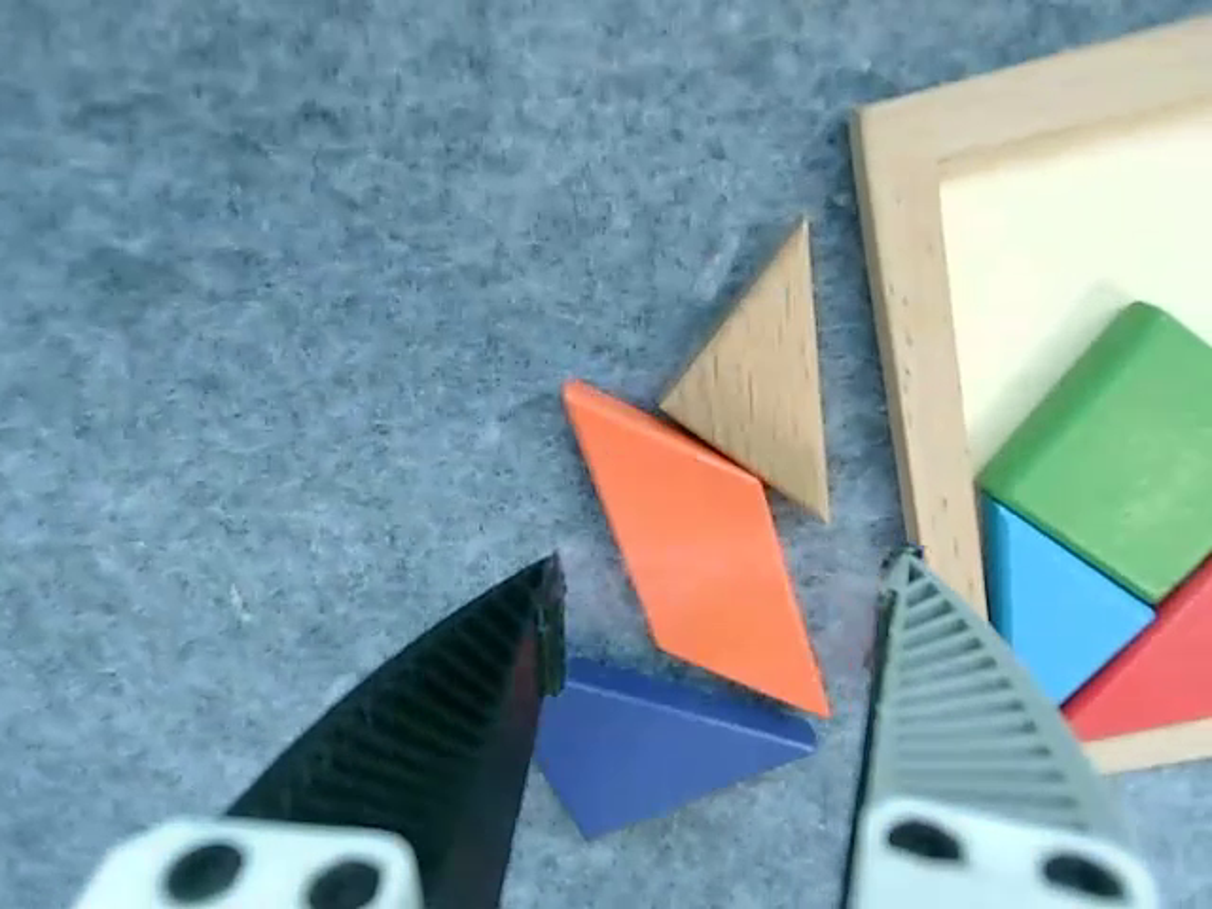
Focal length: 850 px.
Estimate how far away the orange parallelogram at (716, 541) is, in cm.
14.1
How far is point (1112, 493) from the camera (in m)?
0.132
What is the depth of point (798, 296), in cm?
12.4
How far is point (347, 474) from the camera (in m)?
0.147
